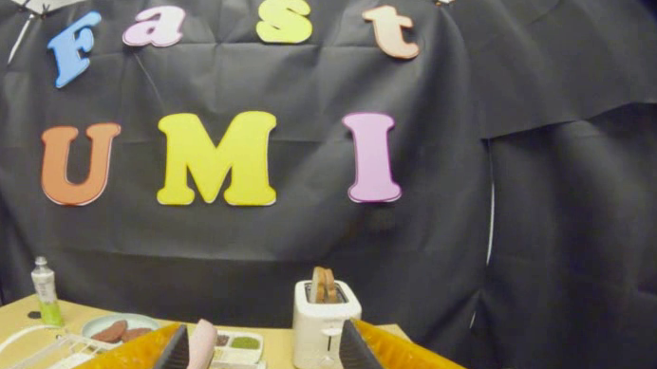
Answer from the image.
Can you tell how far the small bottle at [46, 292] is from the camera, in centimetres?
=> 42.9 cm.
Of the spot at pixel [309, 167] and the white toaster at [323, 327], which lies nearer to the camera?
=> The white toaster at [323, 327] is closer to the camera.
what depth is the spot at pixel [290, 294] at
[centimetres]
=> Somewhere near 80.7 cm.
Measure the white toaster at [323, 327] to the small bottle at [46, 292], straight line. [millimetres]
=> approx 640 mm
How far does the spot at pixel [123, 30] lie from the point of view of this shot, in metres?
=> 0.787 m, roughly.
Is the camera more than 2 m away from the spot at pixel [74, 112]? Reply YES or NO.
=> NO
